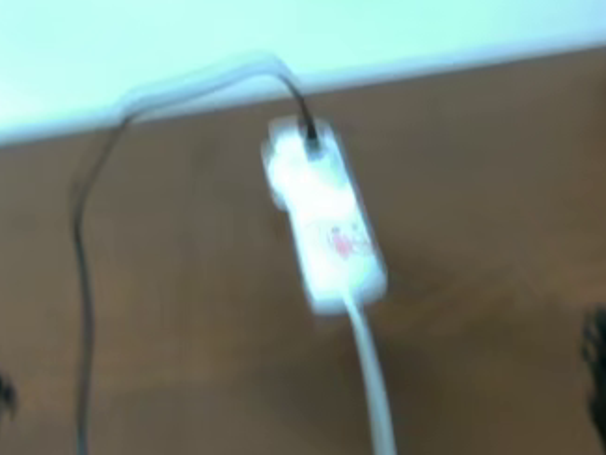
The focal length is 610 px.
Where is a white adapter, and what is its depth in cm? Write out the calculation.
Location: (314, 187)
Endpoints: (290, 223), (359, 199)
Size in pixels = sqrt((359 - 290)^2 + (223 - 199)^2) = 73 px
True size: about 7.0 cm
Depth = focal length * true size / size in pixels = 610 * 7.0 / 73 = 58.5 cm
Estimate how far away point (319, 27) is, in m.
0.685
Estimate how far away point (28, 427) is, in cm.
43.9
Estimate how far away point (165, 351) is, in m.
0.479
